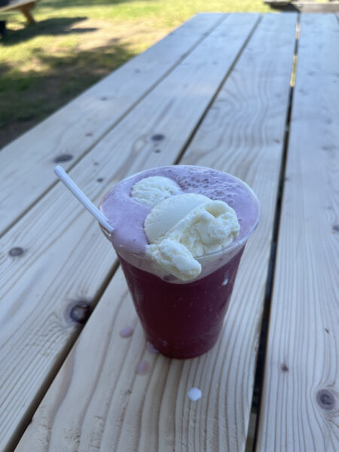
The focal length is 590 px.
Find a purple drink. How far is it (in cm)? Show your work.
Position in the image: (163, 291)
Opposite edges: (179, 357), (181, 166)
Span in the image = √((181 − 179)² + (357 − 166)²) = 191 px
True span ≈ 12.8 cm
Distance = focal length × true span / span in the image = 590 × 12.8 / 191 = 39.5 cm
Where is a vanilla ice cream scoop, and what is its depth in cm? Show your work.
Position in the image: (188, 232)
Opposite edges: (147, 255), (232, 209)
Span in the image = √((232 − 147)² + (255 − 209)²) = 97 px
True span ≈ 5.8 cm
Distance = focal length × true span / span in the image = 590 × 5.8 / 97 = 35.3 cm
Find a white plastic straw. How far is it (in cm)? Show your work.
Position in the image: (82, 198)
Opposite edges: (55, 167), (112, 231)
Span in the image = √((112 − 55)² + (231 − 167)²) = 86 px
True span ≈ 5.4 cm
Distance = focal length × true span / span in the image = 590 × 5.4 / 86 = 37.0 cm
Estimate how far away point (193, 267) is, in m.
0.343
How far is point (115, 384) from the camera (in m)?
0.407
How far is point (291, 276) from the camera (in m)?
0.479
